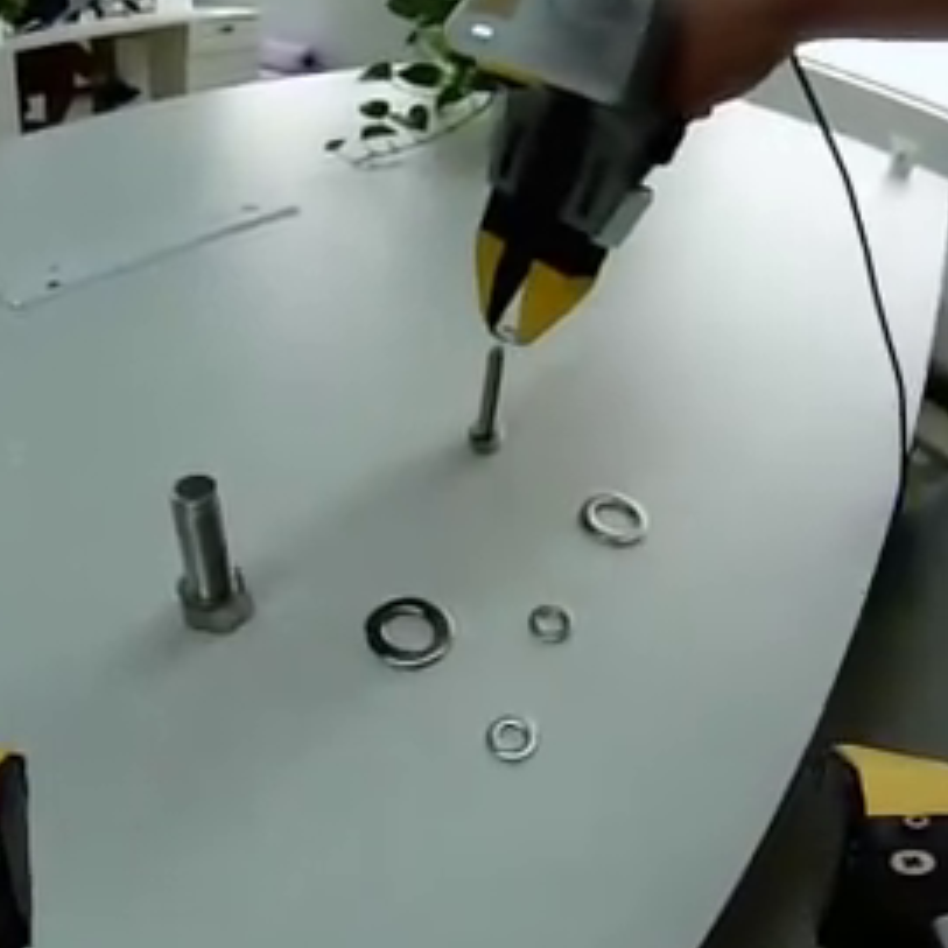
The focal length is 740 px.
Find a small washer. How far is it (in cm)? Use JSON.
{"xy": [425, 610], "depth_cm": 30.4}
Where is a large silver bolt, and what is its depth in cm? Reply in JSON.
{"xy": [215, 603], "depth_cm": 28.5}
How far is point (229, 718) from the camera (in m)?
0.26
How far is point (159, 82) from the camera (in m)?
3.05
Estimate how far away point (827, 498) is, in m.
0.38
